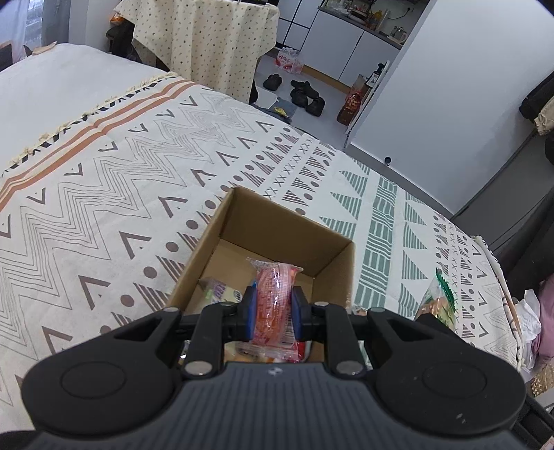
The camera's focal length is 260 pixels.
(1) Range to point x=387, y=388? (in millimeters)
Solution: The camera is 49 millimeters from point x=387, y=388.
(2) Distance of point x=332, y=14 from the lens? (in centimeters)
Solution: Its depth is about 173 centimeters.
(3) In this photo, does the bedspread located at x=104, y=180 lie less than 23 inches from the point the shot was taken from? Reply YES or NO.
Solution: YES
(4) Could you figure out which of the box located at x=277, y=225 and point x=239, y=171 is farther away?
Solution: Probably point x=239, y=171.
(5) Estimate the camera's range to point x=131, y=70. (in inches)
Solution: That's 22 inches.
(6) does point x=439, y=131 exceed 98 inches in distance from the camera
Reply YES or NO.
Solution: NO
